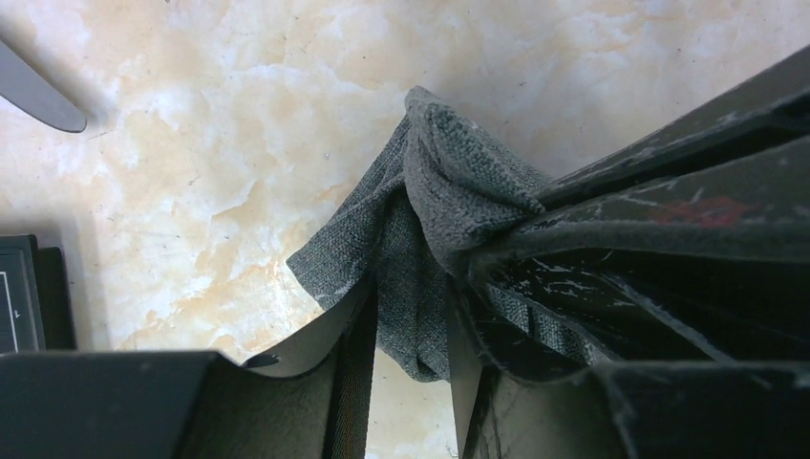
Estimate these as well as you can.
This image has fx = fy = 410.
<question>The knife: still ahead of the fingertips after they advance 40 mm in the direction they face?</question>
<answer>yes</answer>
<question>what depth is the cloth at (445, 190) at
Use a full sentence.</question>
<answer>In this image, the depth of the cloth is roughly 93 mm.</answer>
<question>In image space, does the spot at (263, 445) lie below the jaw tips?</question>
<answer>Yes.</answer>
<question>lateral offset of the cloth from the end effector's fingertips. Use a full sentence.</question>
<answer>The side offset from the fingertips to the cloth works out to 8 mm to the right.</answer>
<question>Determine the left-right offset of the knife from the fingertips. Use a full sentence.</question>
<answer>The horizontal offset in the image from the tool tip to the knife is 162 mm to the left.</answer>
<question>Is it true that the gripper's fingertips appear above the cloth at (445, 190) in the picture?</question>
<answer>No.</answer>
